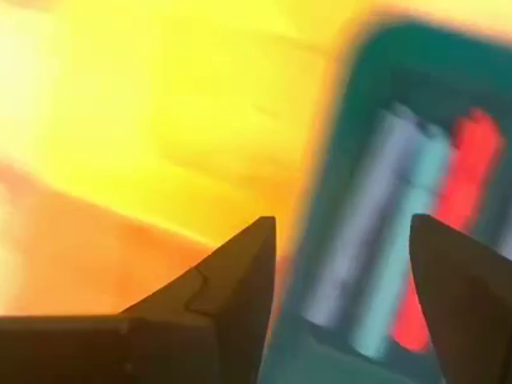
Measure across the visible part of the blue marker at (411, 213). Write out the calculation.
Physical span ≈ 13.2 cm
Endpoints: (364, 354), (440, 129)
Span in the image = √((440 − 364)² + (354 − 129)²) = 237 px
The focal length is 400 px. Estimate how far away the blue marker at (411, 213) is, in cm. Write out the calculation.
Depth = focal length × physical span ÷ span in the image = 400 × 13.2 ÷ 237 = 22.3 cm
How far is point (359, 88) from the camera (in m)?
0.209
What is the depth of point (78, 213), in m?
0.263
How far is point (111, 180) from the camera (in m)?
0.254
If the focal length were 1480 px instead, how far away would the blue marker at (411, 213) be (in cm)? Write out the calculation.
Depth = focal length × physical span ÷ span in the image = 1480 × 13.2 ÷ 237 = 82.4 cm
